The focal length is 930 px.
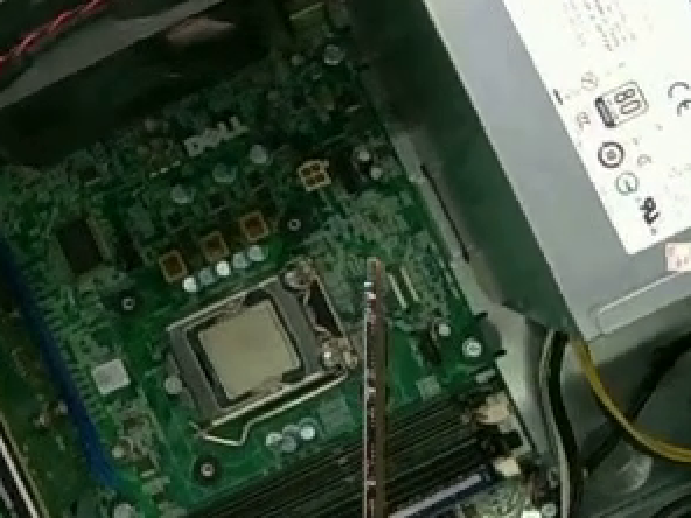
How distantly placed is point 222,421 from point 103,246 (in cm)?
8.6

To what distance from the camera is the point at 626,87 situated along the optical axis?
236mm

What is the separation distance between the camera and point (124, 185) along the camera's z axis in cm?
37.4

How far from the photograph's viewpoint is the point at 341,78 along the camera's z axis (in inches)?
14.80

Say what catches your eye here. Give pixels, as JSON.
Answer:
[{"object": "ram", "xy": [374, 383]}]

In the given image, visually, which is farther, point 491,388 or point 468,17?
point 491,388

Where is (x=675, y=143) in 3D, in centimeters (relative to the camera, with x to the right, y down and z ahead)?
(8.4, -2.9, 23.6)

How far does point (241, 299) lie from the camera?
370 mm

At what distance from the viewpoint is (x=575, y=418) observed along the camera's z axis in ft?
1.28

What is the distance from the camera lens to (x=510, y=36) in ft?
0.77

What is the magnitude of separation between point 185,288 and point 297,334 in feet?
0.16

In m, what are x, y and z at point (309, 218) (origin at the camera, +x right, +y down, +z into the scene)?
(-0.015, -0.017, 0.375)

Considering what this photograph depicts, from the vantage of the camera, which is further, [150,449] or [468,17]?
[150,449]

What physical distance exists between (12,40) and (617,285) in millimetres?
166

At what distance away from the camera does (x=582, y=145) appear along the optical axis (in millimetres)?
236

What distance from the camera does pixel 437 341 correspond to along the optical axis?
378 millimetres

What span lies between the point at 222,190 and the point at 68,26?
151 mm

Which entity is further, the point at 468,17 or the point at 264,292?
the point at 264,292
